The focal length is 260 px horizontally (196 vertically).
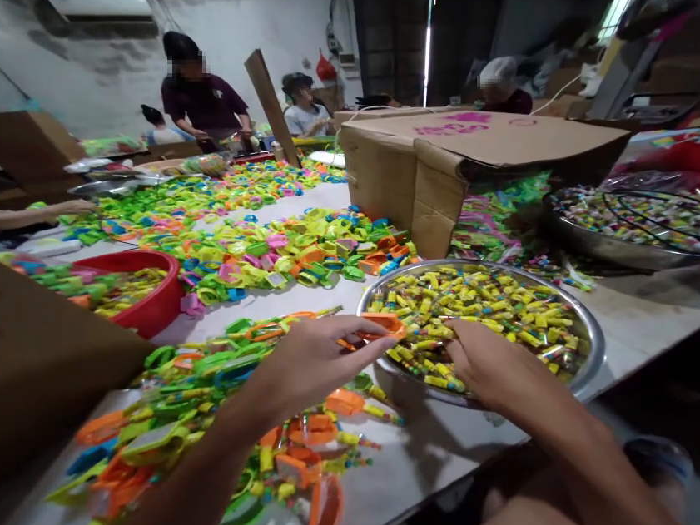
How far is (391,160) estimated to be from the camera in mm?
605

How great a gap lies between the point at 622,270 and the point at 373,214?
2.064 ft

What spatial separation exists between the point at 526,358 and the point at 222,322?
554mm

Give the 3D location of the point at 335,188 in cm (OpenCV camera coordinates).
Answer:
(-6.5, -48.0, 131.8)

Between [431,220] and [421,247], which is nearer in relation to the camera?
[431,220]

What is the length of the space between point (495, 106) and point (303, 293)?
6.273 feet

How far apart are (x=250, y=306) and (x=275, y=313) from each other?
7.8 centimetres

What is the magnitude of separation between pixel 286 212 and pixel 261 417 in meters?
1.01

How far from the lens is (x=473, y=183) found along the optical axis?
0.63 meters

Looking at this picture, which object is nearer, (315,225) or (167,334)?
(167,334)

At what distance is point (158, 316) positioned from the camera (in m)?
0.56

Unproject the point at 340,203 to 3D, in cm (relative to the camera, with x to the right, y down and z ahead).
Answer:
(-3.5, -32.6, 112.3)

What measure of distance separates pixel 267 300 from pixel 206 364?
25.1 cm

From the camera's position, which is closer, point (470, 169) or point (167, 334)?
point (167, 334)

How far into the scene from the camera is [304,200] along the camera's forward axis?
1196 mm

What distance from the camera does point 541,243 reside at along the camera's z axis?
57.6cm

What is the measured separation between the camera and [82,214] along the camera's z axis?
3.952 feet

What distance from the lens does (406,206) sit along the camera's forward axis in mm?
652

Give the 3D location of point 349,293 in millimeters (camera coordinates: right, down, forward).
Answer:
(1, 93, 589)

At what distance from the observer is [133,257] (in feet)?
2.20

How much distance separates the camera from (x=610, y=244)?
0.47m
